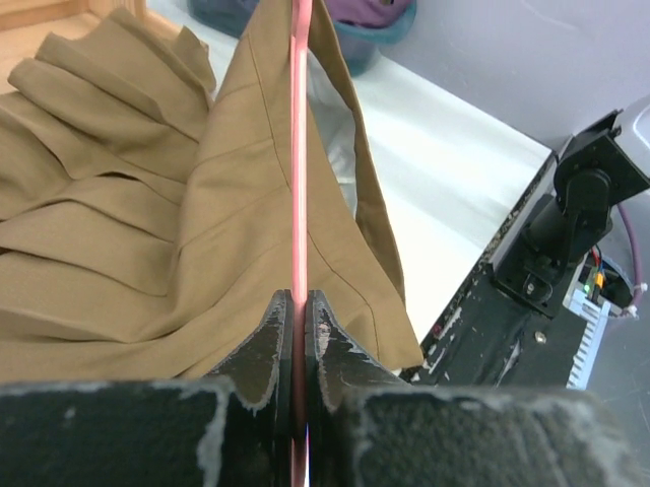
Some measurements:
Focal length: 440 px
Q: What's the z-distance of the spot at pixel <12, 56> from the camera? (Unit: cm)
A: 50.3 cm
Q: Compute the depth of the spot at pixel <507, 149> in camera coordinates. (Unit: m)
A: 0.636 m
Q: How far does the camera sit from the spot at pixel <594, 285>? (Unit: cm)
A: 48.9 cm
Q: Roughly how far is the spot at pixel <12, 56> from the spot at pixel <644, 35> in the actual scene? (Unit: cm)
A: 80.7 cm
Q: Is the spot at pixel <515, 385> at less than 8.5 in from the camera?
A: Nope
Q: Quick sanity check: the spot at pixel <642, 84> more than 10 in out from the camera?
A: Yep
